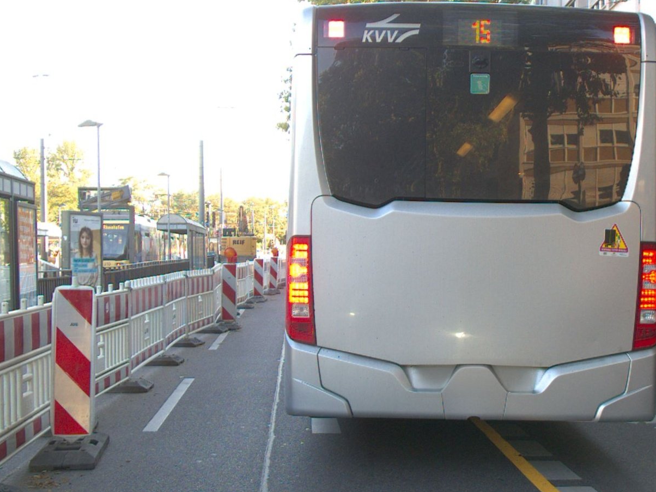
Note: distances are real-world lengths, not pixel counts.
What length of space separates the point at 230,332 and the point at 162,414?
7.95 meters

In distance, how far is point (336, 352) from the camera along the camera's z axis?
5.71 meters

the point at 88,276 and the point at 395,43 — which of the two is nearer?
the point at 395,43

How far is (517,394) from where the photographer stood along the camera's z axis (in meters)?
5.64

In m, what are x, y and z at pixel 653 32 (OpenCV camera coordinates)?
(2.12, -1.32, 5.61)

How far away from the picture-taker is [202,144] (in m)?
58.9

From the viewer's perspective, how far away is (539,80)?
5635 mm

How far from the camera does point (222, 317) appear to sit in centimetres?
1640

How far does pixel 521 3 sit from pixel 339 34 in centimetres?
122

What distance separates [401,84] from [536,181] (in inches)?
42.0

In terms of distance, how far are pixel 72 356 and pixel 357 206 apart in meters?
2.30

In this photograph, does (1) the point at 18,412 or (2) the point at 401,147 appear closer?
(2) the point at 401,147

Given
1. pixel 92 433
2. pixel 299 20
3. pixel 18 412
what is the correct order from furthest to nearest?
pixel 92 433, pixel 18 412, pixel 299 20

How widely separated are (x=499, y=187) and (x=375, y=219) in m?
0.83

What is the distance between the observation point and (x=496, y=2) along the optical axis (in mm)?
5702

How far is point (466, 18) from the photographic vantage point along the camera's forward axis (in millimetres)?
5706

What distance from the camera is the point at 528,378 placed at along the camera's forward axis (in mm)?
5683

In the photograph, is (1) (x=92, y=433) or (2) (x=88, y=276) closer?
(1) (x=92, y=433)

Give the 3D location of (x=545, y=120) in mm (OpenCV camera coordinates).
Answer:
(1434, -786, 5711)

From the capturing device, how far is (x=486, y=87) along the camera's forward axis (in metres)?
5.66

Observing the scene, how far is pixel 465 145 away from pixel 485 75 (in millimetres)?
449

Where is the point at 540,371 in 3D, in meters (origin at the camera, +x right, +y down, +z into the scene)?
(1.39, 0.79, 5.69)

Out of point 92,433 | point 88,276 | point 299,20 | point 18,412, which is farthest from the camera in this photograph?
point 88,276
